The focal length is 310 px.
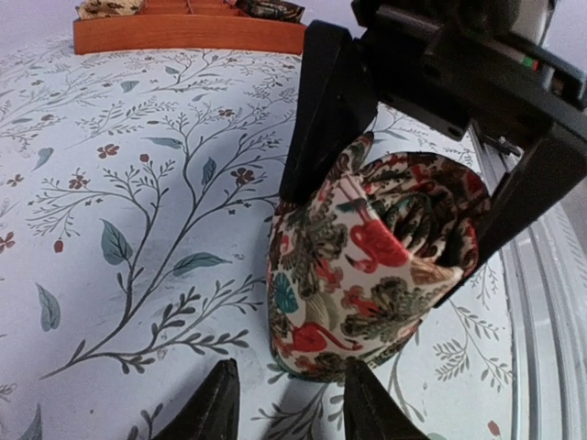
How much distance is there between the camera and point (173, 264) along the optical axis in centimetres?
13.5

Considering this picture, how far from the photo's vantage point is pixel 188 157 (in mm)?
195

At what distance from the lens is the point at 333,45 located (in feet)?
0.365

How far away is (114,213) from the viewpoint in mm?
148

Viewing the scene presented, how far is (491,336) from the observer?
0.136 metres

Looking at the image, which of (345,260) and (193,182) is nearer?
(345,260)

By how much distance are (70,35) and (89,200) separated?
19.50 inches

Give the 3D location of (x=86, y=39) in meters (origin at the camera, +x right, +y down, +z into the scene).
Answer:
(-0.274, -0.237, 0.313)

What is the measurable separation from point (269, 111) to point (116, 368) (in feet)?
0.761

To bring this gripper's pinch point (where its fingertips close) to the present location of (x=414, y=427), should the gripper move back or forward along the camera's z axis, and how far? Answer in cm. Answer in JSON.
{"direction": "back", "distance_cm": 3.9}

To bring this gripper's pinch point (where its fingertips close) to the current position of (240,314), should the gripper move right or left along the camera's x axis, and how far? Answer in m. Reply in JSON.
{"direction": "left", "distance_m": 0.021}

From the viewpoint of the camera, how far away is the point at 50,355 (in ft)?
0.291

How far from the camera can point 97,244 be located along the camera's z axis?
132mm

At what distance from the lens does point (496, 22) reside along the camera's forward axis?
84 mm

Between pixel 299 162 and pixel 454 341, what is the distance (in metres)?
0.114

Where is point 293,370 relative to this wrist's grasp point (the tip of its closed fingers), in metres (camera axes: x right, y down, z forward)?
(0.001, 0.006, 0.013)

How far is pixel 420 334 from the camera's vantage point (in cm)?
13.2

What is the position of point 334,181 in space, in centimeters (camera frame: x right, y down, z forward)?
(1.3, -1.0, 9.2)

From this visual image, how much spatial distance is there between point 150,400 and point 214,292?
0.053 m

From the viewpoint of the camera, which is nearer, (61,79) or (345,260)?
(345,260)

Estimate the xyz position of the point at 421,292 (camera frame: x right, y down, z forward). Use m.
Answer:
(0.033, 0.019, 0.073)

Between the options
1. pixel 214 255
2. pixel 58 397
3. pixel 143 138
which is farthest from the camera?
pixel 143 138

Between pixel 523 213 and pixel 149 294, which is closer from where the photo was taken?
pixel 523 213

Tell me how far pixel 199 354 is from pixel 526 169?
5.15 inches

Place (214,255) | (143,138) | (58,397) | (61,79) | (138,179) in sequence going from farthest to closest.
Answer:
(61,79), (143,138), (138,179), (214,255), (58,397)

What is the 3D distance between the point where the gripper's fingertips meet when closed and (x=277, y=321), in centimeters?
2.0
